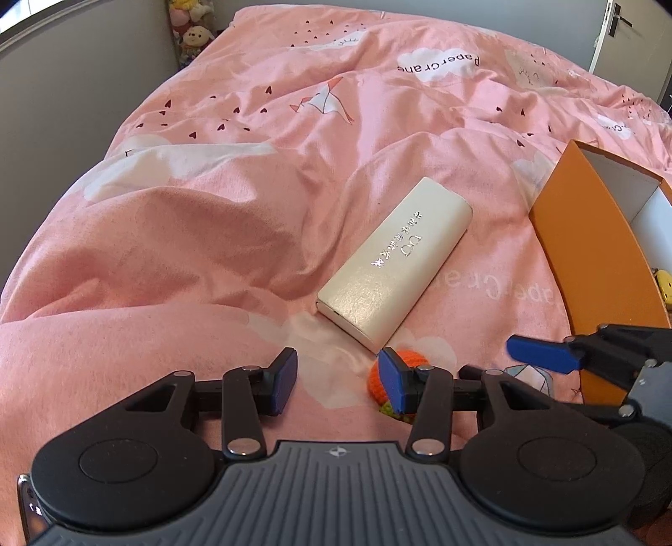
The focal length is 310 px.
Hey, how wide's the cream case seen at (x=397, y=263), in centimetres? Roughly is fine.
6cm wide.
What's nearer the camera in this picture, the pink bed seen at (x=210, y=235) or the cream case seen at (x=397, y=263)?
The nearer one is the pink bed.
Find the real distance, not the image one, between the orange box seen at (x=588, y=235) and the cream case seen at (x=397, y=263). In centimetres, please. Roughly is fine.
Around 18cm, point to point.
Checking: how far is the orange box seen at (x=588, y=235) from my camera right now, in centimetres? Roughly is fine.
21cm from the camera.
